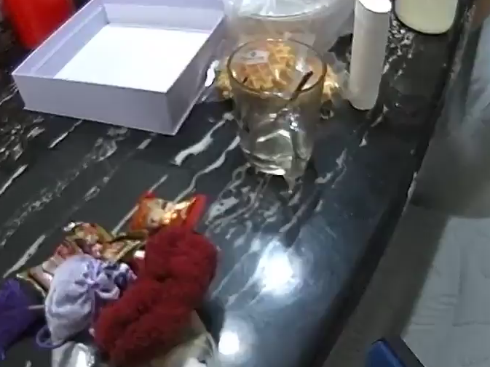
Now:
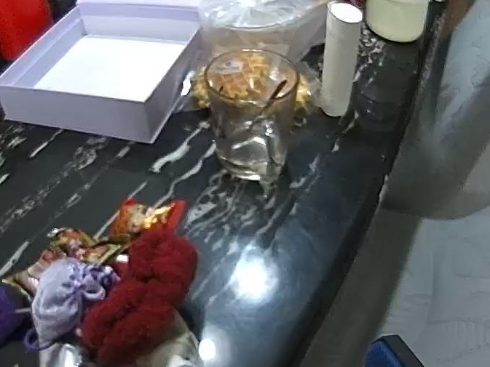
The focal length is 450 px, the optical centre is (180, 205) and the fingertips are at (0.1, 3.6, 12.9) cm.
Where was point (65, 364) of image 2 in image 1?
[77, 364]
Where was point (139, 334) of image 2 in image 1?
[152, 337]
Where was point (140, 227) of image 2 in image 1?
[159, 223]
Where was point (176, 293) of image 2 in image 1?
[193, 294]
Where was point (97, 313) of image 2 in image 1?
[110, 314]
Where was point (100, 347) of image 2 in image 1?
[111, 349]
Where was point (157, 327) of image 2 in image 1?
[172, 330]
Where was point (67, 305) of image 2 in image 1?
[80, 304]
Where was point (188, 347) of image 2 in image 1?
[204, 350]
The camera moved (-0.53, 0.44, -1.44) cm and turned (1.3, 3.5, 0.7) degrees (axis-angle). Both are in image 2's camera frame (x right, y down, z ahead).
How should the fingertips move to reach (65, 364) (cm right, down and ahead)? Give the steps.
Same point in image 1: (77, 364)
Lens distortion: too large to triangulate
Depth ≈ 30.2 cm
Right of the camera ≈ -8.3 cm
Down from the camera ≈ 11.5 cm
From the fingertips = (right, down, depth) - fingertips = (-8.3, 11.5, 30.2) - (0.1, 3.6, 12.9) = (-8.4, 7.9, 17.3) cm
If I closed now, would that point be between the fingertips? no
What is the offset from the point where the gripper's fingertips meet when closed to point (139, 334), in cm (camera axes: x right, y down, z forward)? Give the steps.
Same point in image 1: (152, 337)
Lens distortion: small
Without the rotation = (152, 337) rotated by (-1.3, -3.5, -0.7) degrees = (126, 349)
Parallax in y = 349 - 334 = 15 px
Pixels from centre = 349 - 205 = 144 px
Depth = (focal length × move down - pixels from centre × move ahead) / parallax = (450 × 0.44 - 144 × (-1.44)) / 15 = (198 - (-207.36)) / 15 = 405.36 / 15 = 27.0 cm
Right of the camera ≈ -2.6 cm
Down from the camera ≈ 8.1 cm
From the fingertips = (right, down, depth) - fingertips = (-2.6, 8.1, 27.0) - (0.1, 3.6, 12.9) = (-2.7, 4.5, 14.1) cm
If I closed now, would that point be between the fingertips? no
